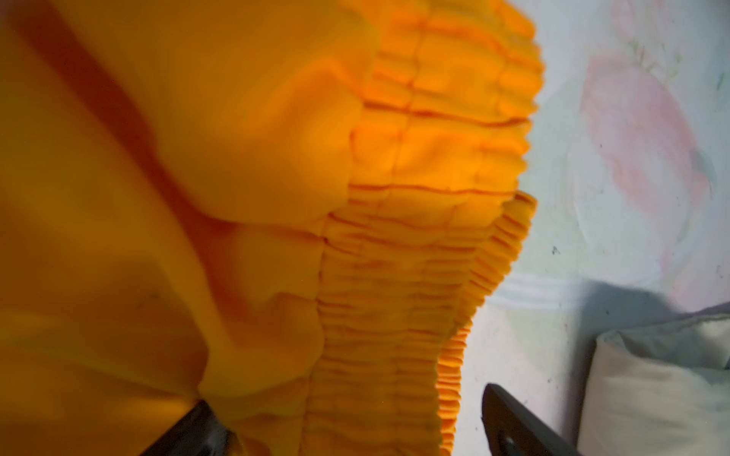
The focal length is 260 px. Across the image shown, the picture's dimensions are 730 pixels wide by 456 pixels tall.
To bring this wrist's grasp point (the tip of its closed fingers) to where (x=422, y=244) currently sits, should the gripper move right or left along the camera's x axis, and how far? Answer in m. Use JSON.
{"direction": "right", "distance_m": 0.023}

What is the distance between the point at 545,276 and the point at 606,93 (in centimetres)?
11.1

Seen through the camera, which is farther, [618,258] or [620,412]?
[618,258]

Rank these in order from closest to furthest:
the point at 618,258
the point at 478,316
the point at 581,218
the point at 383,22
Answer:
the point at 383,22
the point at 478,316
the point at 581,218
the point at 618,258

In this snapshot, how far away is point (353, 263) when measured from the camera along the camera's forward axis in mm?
82

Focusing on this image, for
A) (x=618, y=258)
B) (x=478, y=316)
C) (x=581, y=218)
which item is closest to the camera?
(x=478, y=316)

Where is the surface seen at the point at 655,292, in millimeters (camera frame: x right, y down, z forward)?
(243, 34, 207)

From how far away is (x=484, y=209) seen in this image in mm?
87

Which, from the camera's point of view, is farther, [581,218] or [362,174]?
[581,218]

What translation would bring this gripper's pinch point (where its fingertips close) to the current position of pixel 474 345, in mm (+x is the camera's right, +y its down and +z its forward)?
(67, 0, 49)

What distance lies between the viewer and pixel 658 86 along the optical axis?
0.175 m

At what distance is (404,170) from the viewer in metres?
0.076

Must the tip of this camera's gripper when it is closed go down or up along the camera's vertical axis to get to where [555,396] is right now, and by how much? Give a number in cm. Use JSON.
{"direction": "down", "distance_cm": 4.5}

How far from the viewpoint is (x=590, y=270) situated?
0.173 metres

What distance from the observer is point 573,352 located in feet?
0.583

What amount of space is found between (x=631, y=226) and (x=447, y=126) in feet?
0.662

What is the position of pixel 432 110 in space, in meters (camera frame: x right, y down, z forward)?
(0.023, -0.038, 0.076)

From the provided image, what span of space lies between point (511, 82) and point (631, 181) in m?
0.167

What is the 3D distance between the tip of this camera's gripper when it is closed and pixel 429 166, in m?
0.079

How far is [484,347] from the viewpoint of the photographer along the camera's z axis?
0.480 ft

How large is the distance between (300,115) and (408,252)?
5.0cm

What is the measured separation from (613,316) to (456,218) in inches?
7.76

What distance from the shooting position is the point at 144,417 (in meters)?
0.084

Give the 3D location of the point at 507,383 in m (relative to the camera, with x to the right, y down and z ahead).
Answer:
(0.093, 0.078, 0.157)

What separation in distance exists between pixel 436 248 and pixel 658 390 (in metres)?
0.176

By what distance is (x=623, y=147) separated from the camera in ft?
0.556

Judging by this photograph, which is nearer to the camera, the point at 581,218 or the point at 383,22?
the point at 383,22
